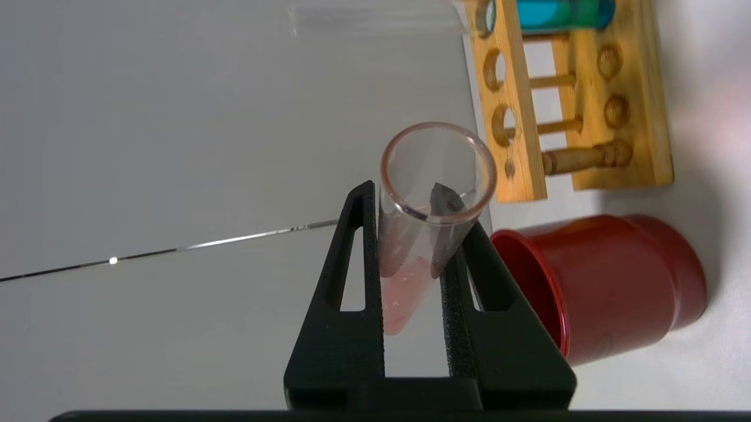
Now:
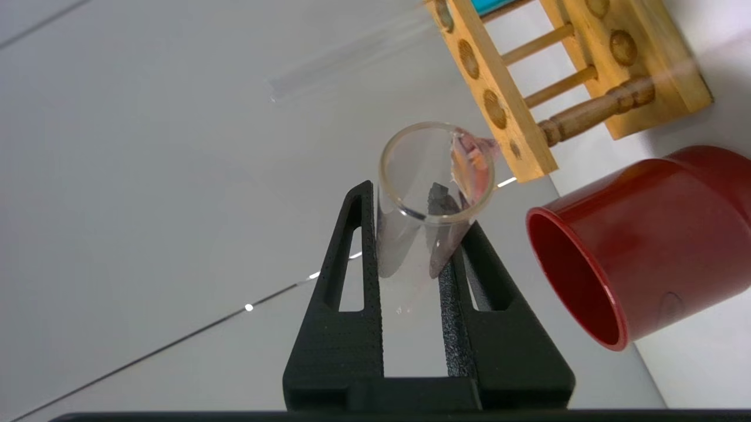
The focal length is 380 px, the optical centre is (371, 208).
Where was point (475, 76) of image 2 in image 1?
[493, 89]
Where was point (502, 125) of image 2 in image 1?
[503, 143]
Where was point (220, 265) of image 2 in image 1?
[131, 199]
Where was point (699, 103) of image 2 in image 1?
[663, 179]
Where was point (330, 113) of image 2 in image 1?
[305, 78]
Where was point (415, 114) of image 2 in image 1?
[389, 109]
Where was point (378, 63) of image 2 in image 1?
[368, 47]
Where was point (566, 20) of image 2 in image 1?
[571, 71]
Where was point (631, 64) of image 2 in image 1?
[617, 128]
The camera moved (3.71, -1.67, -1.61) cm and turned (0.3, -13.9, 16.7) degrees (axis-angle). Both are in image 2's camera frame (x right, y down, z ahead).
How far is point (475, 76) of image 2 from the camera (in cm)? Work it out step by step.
Match in image 1: (493, 89)
Lens distortion: small
With the camera's turn undone = (493, 89) rotated by (-0.3, 13.9, -16.7) degrees = (558, 32)
Shift in x = 558 - 475 = 83 px
Pixels from centre = 558 - 371 = 187 px
Depth = (focal length * move right - pixels from centre * move ahead) / shift = (380 * 3.71 - 187 * (-1.61)) / 83 = (1409.8 - (-301.07)) / 83 = 1710.87 / 83 = 20.6 cm
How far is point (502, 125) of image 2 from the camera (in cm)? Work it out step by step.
Match in image 1: (503, 143)
Lens distortion: small
With the camera's turn undone = (503, 143) rotated by (-0.3, 13.9, -16.7) degrees = (588, 84)
Shift in x = 588 - 502 = 86 px
Pixels from centre = 588 - 371 = 217 px
Depth = (focal length * move right - pixels from centre * move ahead) / shift = (380 * 3.71 - 217 * (-1.61)) / 86 = (1409.8 - (-349.37)) / 86 = 1759.17 / 86 = 20.5 cm
